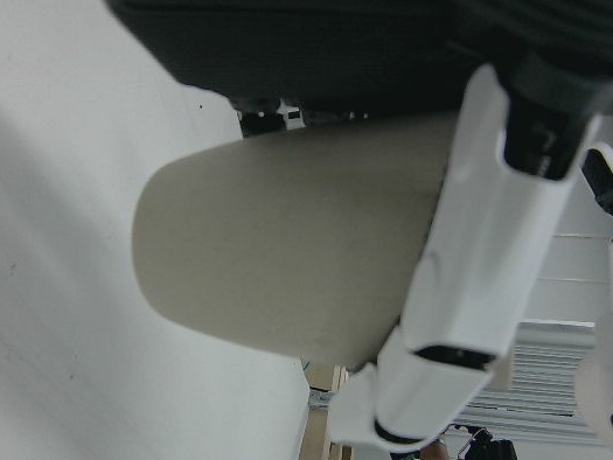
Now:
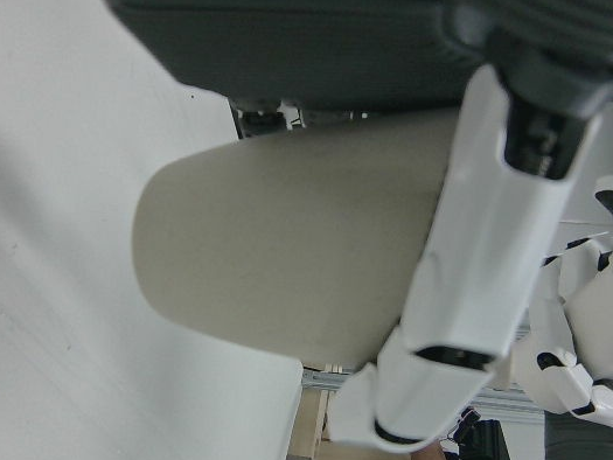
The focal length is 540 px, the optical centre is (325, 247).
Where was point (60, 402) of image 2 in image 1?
[61, 437]
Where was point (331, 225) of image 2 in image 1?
moved
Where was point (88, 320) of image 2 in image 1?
[92, 346]
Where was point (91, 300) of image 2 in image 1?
[96, 325]
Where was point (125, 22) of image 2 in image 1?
on the gripper
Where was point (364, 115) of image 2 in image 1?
moved
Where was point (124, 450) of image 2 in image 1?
out of view
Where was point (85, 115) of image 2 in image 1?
[91, 124]
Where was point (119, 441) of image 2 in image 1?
out of view
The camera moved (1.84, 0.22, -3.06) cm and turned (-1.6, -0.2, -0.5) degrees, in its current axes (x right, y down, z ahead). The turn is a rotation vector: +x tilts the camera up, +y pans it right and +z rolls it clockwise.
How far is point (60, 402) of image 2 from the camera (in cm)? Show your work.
Match in image 1: (61, 437)
Lens distortion: small
With the camera's turn undone = (61, 437) rotated by (1.6, 0.2, 0.5) degrees = (64, 418)
Parallax in y = 418 − 402 = 16 px
Pixels from centre = 418 − 247 = 171 px
Depth = (focal length × move down − pixels from centre × move ahead) ÷ parallax = (540 × 0.22 − 171 × (-3.06)) ÷ 16 = (118.8 − (-523.26)) ÷ 16 = 642.06 ÷ 16 = 40.1 cm
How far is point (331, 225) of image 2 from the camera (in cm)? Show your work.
Match in image 1: it moved, so can't triangulate
Estimated depth ≈ 11.1 cm
